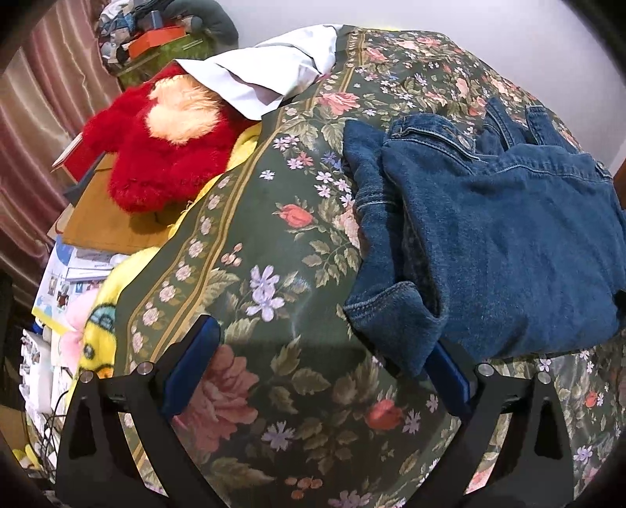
what depth is the spot at x=266, y=74 at
(Unit: inches) A rough figure will do. Write numbers in words. -> Twelve inches
Is the red plush toy at x=164, y=156 farther from the camera than the point at x=364, y=360, or is it the other way around? -> The red plush toy at x=164, y=156
How far away does the spot at x=391, y=320 sit from the point where this was shot, in inches? A rough figure will do. Write numbers in words. -> Four inches
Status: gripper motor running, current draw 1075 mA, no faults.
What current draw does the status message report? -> 1075 mA
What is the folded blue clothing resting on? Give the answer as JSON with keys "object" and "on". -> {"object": "folded blue clothing", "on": "floral fabric"}
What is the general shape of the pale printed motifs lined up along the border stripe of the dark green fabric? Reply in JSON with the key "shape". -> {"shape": "flower"}
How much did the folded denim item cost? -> Can't tell from the photo.
